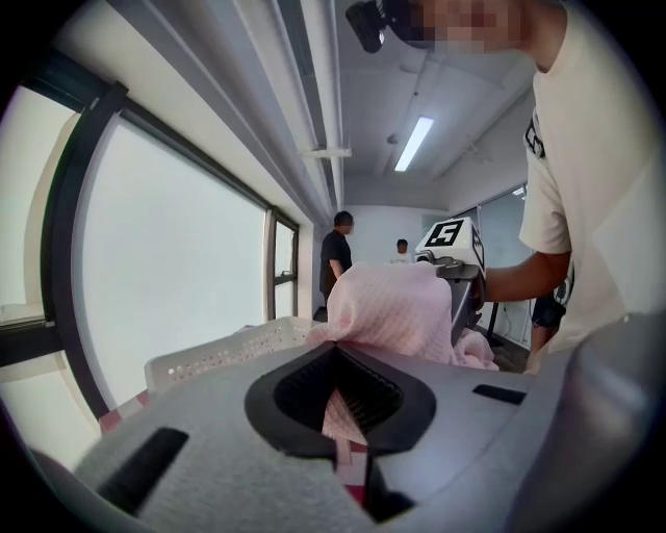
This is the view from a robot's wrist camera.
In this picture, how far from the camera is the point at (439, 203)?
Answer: approx. 3.31 m
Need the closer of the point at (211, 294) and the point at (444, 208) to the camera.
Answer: the point at (211, 294)
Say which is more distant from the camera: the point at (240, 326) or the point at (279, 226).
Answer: the point at (279, 226)
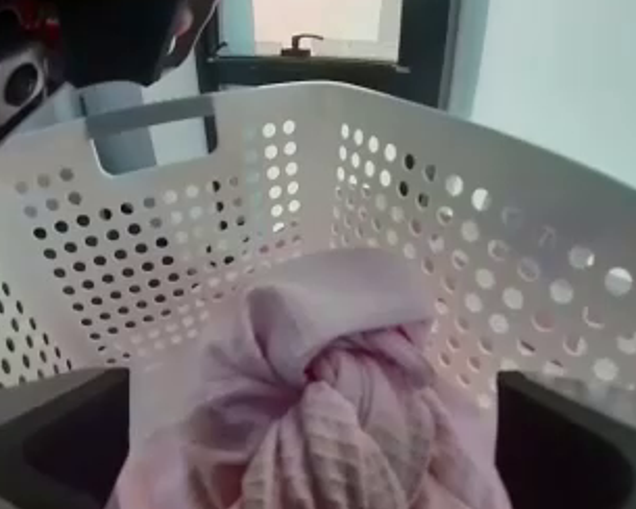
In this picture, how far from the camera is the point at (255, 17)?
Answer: approx. 0.94 m
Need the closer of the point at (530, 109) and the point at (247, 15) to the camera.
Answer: the point at (530, 109)
